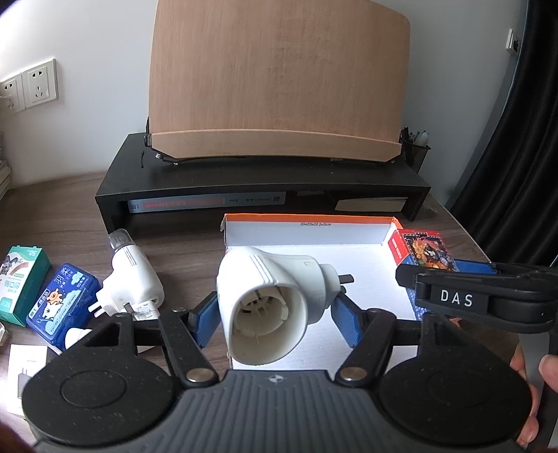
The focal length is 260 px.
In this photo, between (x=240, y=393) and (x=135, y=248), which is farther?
(x=135, y=248)

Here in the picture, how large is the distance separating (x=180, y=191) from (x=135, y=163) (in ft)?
0.31

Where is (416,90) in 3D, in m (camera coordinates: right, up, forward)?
(0.322, 0.342, 0.470)

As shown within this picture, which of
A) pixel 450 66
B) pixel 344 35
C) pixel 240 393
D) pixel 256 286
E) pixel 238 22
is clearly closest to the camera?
pixel 240 393

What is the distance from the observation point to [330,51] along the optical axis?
0.29 metres

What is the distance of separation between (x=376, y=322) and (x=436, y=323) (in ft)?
0.08

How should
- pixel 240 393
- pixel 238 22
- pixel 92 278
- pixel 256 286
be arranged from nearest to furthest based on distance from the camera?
pixel 240 393
pixel 256 286
pixel 92 278
pixel 238 22

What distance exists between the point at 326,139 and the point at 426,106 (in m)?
0.39

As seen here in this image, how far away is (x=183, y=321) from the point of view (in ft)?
0.32

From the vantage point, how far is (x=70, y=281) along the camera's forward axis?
0.21 meters

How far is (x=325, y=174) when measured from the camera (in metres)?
0.34

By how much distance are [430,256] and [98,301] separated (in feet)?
1.00

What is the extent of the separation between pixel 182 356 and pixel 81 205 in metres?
0.41

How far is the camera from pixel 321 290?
0.412 ft

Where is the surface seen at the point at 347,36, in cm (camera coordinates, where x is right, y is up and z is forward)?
(10.1, 29.3, 28.2)

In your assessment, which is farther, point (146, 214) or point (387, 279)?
point (146, 214)

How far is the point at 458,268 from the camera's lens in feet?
0.63

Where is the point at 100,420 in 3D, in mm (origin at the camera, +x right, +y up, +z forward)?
(-38, -39, 36)

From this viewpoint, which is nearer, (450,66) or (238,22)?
(238,22)

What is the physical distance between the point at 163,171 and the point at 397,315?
0.33m

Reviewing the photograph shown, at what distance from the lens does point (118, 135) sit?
0.39 metres

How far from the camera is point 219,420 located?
44 mm

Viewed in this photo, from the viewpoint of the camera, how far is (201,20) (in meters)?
0.23
